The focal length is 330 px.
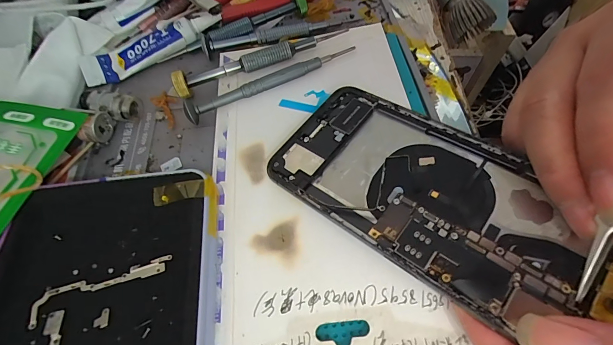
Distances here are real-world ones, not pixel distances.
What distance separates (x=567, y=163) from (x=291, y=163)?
0.397 ft

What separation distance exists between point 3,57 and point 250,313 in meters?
0.246

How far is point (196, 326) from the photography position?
0.141 metres

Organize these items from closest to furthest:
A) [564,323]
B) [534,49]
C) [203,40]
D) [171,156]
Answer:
[564,323], [171,156], [203,40], [534,49]

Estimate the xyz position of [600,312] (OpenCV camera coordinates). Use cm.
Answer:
(10.6, 5.0, 11.9)

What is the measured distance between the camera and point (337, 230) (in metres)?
0.154

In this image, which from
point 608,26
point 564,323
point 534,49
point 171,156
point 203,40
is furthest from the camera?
point 534,49

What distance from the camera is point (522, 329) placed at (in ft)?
0.371

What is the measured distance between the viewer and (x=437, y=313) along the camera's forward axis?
13.8 cm

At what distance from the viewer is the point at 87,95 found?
0.212 m

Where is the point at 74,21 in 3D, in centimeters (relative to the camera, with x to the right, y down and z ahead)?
(-17.5, -11.4, 24.4)

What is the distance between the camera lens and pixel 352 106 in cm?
19.2

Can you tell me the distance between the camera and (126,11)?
0.825 ft

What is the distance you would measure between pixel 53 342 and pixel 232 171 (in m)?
0.107

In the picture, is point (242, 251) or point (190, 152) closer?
point (242, 251)

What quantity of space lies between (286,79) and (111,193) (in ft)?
0.403

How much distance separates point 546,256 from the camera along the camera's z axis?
135mm

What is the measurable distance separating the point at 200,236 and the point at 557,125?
16.2 cm

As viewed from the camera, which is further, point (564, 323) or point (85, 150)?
point (85, 150)

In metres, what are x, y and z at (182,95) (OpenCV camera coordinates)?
(-0.083, -0.052, 0.219)

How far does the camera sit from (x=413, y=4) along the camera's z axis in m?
0.281

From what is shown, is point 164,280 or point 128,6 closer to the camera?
point 164,280

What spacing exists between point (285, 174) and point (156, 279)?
0.259ft
